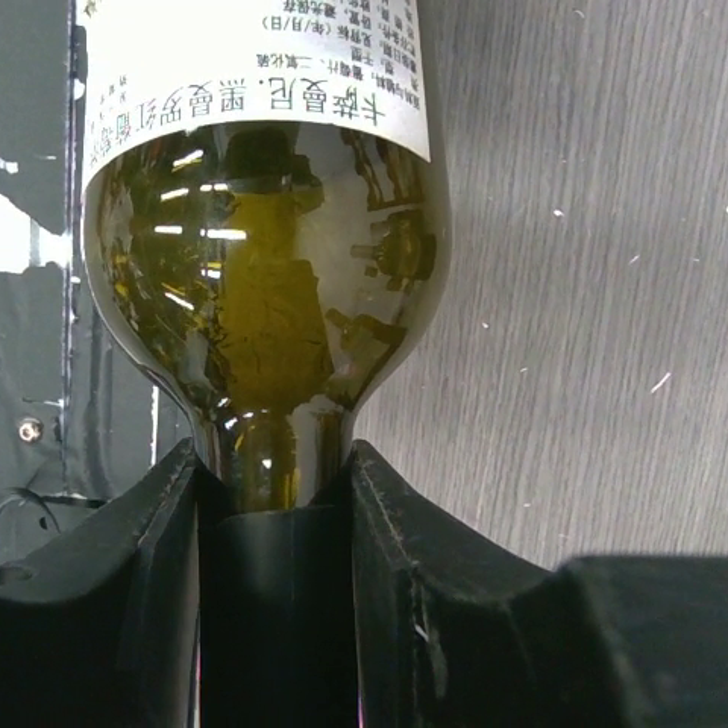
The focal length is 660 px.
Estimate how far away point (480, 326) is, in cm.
25.8
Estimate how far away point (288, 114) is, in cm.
10.8
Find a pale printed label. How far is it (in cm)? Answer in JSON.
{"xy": [196, 61], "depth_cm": 10.9}
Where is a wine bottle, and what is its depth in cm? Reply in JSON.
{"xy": [267, 188], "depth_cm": 10.8}
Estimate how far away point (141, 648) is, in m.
0.081
